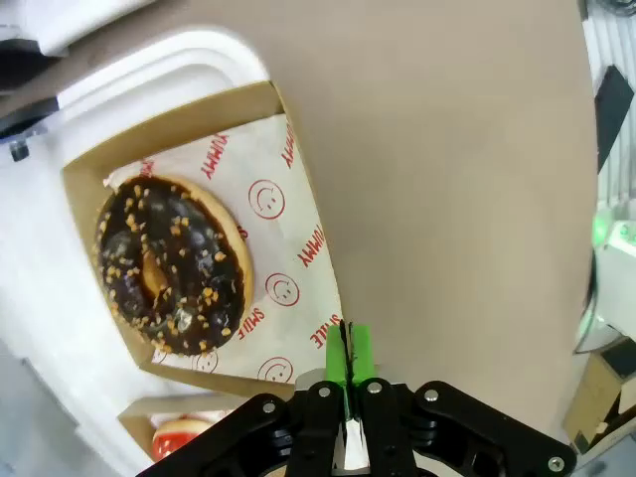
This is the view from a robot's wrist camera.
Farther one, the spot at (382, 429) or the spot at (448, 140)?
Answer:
The spot at (448, 140)
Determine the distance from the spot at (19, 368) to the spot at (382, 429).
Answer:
~35.7 cm
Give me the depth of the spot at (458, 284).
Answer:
~26.9 cm
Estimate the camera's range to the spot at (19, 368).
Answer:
~24.9 cm
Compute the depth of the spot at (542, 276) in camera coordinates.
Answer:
~27.4 cm
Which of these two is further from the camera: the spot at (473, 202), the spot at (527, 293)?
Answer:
The spot at (527, 293)
